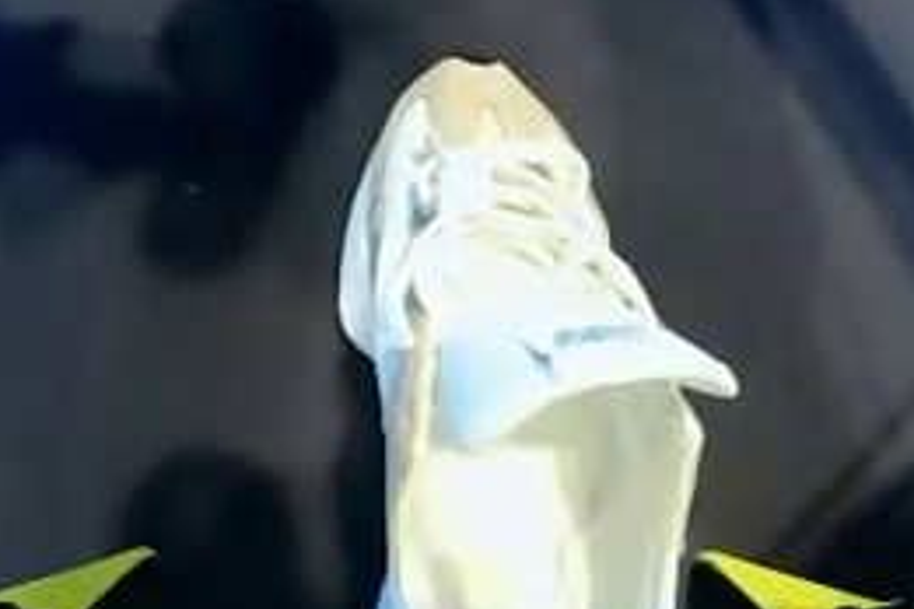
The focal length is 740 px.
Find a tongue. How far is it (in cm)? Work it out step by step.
Position in the image: (499, 379)
Edge pixels: (437, 389), (735, 375)
Span in the image = sqrt((735 - 437)^2 + (389 - 375)^2) = 298 px
Real span ≈ 7.2 cm
Depth = focal length * real span / span in the image = 740 * 7.2 / 298 = 17.9 cm
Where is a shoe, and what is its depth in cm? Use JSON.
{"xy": [446, 232], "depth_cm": 22.4}
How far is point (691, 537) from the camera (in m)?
0.300
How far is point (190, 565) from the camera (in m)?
0.264
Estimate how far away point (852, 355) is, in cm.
34.6
